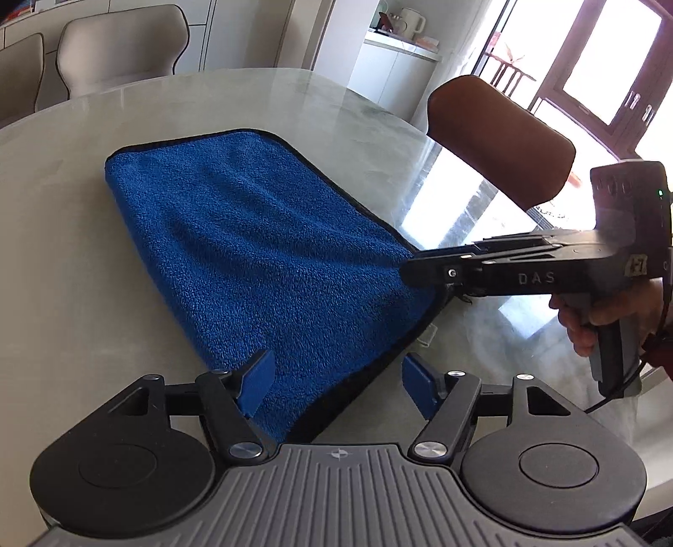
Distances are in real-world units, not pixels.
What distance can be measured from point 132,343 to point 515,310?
312mm

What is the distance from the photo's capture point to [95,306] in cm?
15.2

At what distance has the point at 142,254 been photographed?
0.177 m

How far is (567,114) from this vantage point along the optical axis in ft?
5.170

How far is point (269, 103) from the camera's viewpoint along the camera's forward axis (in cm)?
41.3

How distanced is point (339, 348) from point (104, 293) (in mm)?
155

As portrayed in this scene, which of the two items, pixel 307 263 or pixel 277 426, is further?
pixel 307 263

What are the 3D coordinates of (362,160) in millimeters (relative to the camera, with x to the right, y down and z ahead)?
(27, -143, 362)

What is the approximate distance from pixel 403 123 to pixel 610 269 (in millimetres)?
491

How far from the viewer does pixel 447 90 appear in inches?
30.74

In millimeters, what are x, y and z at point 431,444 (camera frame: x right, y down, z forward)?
(21, 37, 62)

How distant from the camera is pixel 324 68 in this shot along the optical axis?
1.193 metres

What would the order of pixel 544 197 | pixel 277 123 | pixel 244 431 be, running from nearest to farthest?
pixel 244 431
pixel 277 123
pixel 544 197

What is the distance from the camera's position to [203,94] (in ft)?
1.260

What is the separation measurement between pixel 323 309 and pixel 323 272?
0.094 feet

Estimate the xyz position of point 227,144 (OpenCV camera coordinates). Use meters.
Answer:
(-0.115, -0.137, 0.284)

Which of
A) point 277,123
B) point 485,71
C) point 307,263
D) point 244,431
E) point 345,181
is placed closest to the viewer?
point 244,431

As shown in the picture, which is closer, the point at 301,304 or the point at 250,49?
the point at 301,304

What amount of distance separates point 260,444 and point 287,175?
0.256 metres

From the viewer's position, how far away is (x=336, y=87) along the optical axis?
567 mm

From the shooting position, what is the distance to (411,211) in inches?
12.56

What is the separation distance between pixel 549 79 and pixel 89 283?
102.63 inches

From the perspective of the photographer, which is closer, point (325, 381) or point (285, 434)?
point (285, 434)
